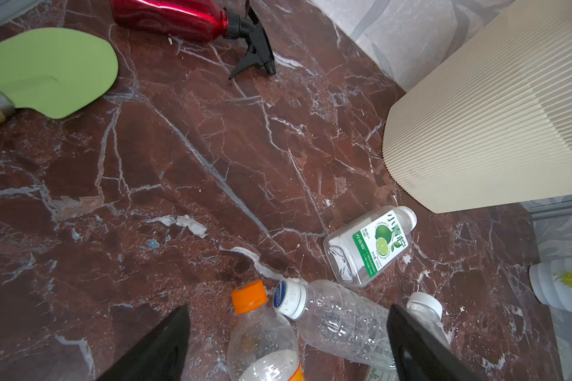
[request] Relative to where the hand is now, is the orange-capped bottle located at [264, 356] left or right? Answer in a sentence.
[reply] It's left for the orange-capped bottle located at [264, 356].
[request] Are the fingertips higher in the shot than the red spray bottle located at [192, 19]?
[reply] No.
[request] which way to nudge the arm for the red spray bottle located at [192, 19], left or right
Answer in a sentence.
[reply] I'm going with left.
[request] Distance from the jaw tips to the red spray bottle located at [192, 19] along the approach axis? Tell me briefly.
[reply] Something like 0.253 meters.
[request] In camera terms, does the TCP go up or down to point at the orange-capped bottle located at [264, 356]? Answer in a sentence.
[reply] Shift down, then it points at the orange-capped bottle located at [264, 356].
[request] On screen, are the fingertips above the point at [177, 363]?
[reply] Yes.
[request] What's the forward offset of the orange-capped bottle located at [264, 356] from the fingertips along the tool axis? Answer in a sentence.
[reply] I'd say 0.040 meters.
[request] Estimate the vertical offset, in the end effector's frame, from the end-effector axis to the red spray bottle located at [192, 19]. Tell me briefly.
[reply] 0.144 meters up in the wrist view.
